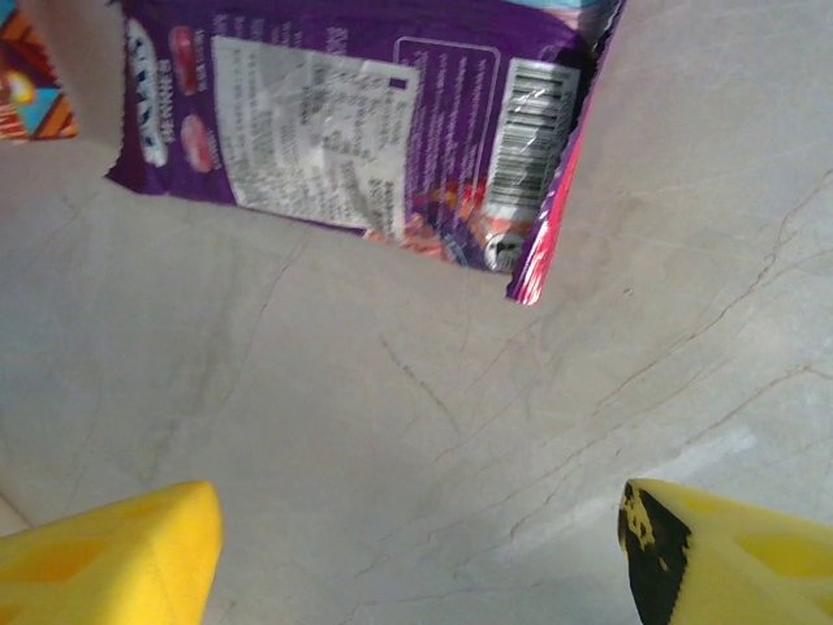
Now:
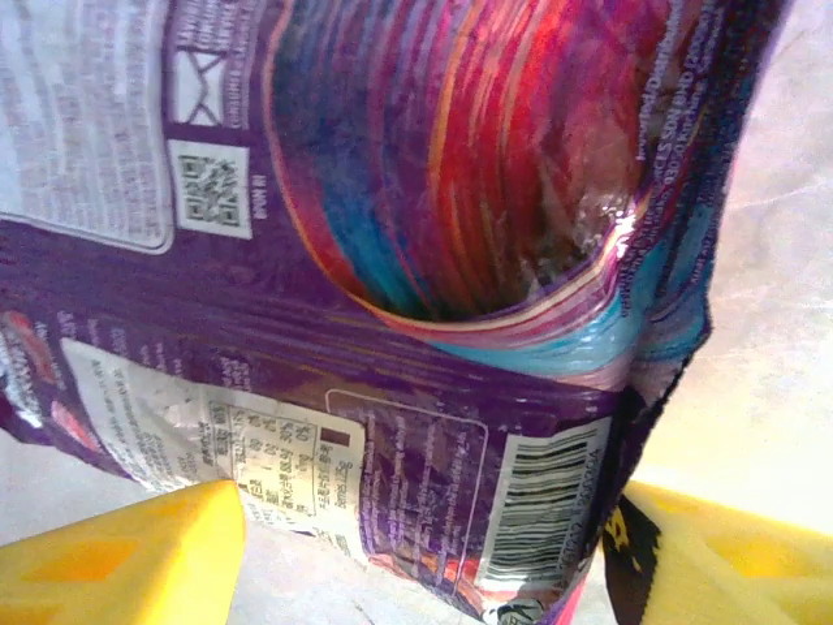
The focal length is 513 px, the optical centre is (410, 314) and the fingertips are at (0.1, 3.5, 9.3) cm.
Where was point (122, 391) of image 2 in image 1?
[251, 72]
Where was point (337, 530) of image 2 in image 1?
[388, 176]
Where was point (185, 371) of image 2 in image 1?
[302, 41]
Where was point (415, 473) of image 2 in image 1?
[449, 104]
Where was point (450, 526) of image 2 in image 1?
[468, 149]
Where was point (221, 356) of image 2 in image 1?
[329, 26]
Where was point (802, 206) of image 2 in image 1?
out of view
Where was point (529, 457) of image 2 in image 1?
[524, 78]
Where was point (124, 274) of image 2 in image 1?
out of view
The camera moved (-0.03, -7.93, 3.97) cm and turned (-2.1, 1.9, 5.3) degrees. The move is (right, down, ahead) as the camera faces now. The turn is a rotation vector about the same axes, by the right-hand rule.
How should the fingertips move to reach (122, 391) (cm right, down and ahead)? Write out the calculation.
Same point in image 1: (251, 72)
Lens distortion: small
Without the rotation = (251, 72) rotated by (2.1, -1.9, -5.3) degrees = (206, 63)
Disparity in y = 63 - 391 = -328 px
Pixels from centre = 63 - 314 = -251 px
Depth = (focal length · move down - pixels from centre · move ahead) / disparity = (513 · (-7.93) - (-251) · 3.97) / (-328) = (-4068.09 - (-996.47)) / (-328) = -3071.62 / (-328) = 9.4 cm
Right of the camera = (x - centre x) · depth / focal length = (122 - 410) · 9.4 / 513 = -5.3 cm
Down from the camera = (y - centre y) · depth / focal length = (391 - 314) · 9.4 / 513 = 1.4 cm
From the fingertips = (right, down, depth) - fingertips = (-5.3, 1.4, 9.4) - (0.1, 3.5, 9.3) = (-5.4, -2.1, 0.1) cm
Is that point where the fingertips would close? no
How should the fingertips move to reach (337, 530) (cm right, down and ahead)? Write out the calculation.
Same point in image 1: (388, 176)
Lens distortion: small
Without the rotation = (388, 176) rotated by (2.1, -1.9, -5.3) degrees = (357, 159)
Disparity in y = 159 - 530 = -371 px
Pixels from centre = 159 - 314 = -155 px
Depth = (focal length · move down - pixels from centre · move ahead) / disparity = (513 · (-7.93) - (-155) · 3.97) / (-371) = (-4068.09 - (-615.35)) / (-371) = -3452.74 / (-371) = 9.3 cm
Right of the camera = (x - centre x) · depth / focal length = (337 - 410) · 9.3 / 513 = -1.3 cm
Down from the camera = (y - centre y) · depth / focal length = (530 - 314) · 9.3 / 513 = 3.9 cm
From the fingertips = (right, down, depth) - fingertips = (-1.3, 3.9, 9.3) - (0.1, 3.5, 9.3) = (-1.4, 0.4, 0.0) cm
Is that point where the fingertips would close? yes
